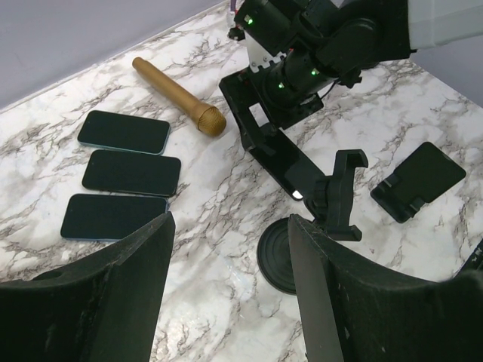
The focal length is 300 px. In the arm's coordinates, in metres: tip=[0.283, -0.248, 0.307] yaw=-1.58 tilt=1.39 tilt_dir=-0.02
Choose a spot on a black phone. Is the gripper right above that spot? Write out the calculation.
Black phone: pixel (99, 218)
Spot straight below the gripper: (227, 303)
Error right in the picture: about -0.192 m
Error up in the picture: about 0.114 m
Picture right, in the arm's axes = (cos(yaw), sin(yaw)) = (cos(-1.58), sin(-1.58)) = (-0.009, -1.000)
Picture up, in the arm's axes = (-sin(yaw), cos(yaw)) = (1.000, -0.009)
Move = error right * picture right + error up * picture up = -0.192 * (-0.009, -1.000) + 0.114 * (1.000, -0.009) = (0.116, 0.191) m
Goal = tip + move = (0.283, -0.248) + (0.116, 0.191) = (0.399, -0.057) m
Distance to move = sqrt(0.116^2 + 0.191^2) = 0.223 m
Lined up (within 0.02 m)? 0.223 >= 0.02, so no
